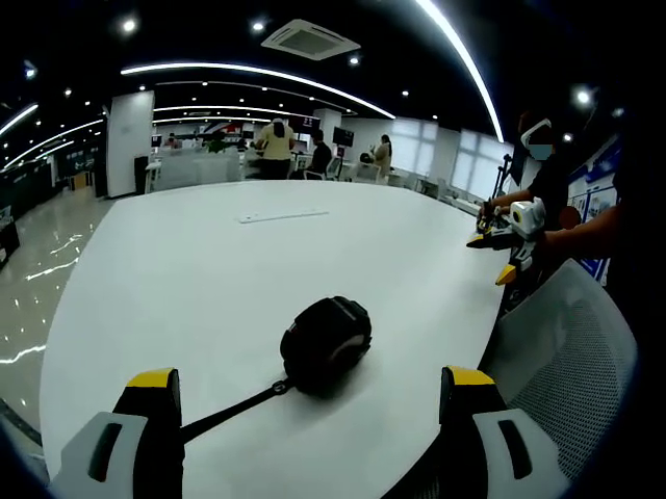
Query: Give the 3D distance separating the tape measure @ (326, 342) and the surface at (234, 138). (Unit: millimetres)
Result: ~6952 millimetres.
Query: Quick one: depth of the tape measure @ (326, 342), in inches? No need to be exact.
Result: ~7 inches.
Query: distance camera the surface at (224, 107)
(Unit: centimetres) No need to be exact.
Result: ~511 centimetres.
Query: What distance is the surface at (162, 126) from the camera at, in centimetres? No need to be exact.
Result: ~434 centimetres.
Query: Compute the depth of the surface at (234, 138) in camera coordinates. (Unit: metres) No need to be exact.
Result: ~5.41 metres.
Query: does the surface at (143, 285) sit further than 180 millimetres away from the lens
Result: Yes.
